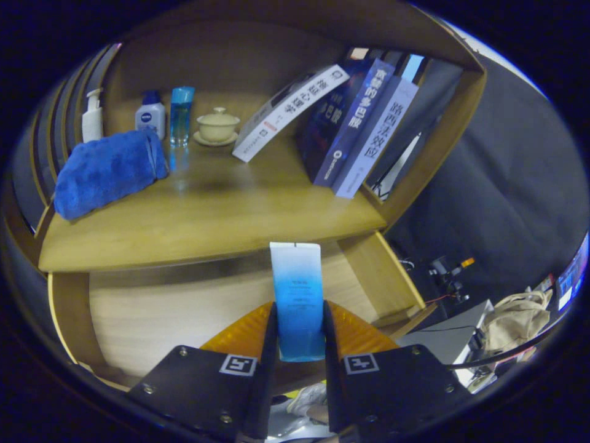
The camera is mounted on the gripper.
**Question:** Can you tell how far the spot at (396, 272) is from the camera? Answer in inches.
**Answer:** 11.0 inches

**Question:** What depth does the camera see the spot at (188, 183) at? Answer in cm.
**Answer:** 26.4 centimetres

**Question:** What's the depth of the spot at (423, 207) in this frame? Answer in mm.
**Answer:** 955 millimetres

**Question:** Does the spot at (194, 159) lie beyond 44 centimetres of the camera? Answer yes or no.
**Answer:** No

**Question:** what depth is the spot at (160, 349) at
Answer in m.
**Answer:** 0.177 metres

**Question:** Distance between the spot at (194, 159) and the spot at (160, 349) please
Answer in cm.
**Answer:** 35.9 centimetres

